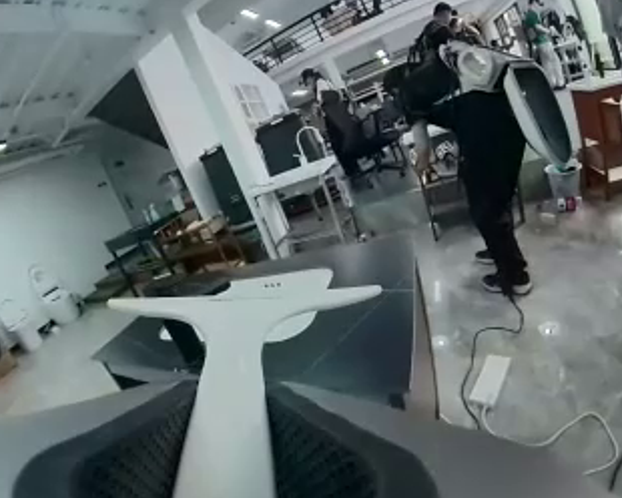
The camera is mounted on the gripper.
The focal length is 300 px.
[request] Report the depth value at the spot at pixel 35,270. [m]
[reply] 3.44
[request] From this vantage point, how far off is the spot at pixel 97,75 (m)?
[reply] 2.64
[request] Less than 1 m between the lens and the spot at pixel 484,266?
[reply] nope
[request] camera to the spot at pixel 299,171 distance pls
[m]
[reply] 2.62
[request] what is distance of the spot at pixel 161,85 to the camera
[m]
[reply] 2.97
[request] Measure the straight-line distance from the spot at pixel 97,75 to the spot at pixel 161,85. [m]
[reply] 0.80
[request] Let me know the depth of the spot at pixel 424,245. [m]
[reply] 2.40
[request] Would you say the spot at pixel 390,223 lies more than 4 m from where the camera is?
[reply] nope
